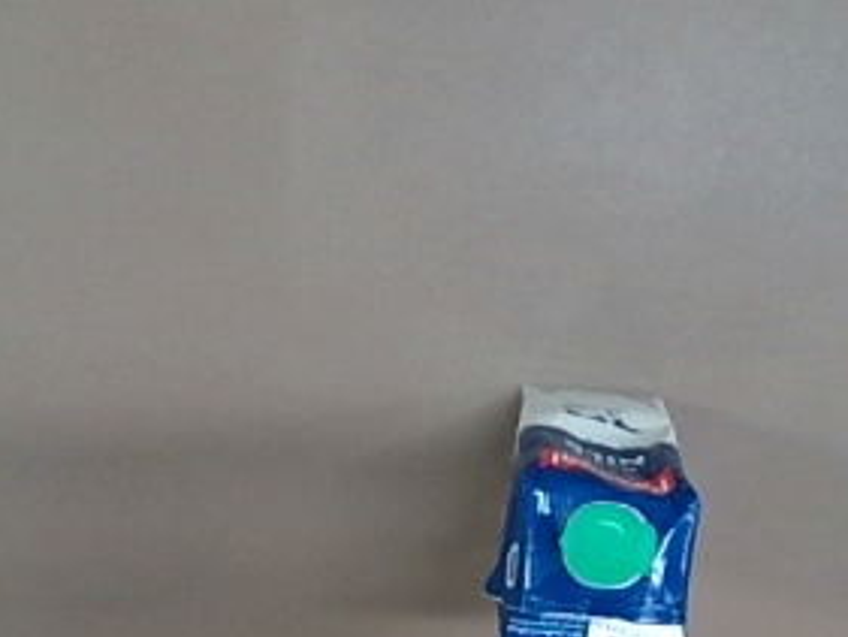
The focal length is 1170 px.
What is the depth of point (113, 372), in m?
0.63
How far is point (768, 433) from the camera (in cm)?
62.8
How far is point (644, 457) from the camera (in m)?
0.50
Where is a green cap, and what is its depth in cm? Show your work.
Position in the image: (608, 544)
Edge pixels: (562, 544), (656, 544)
Size in the image = 656 - 562 = 94 px
True size ~ 3.5 cm
Depth = focal length * true size / size in the image = 1170 * 3.5 / 94 = 43.6 cm
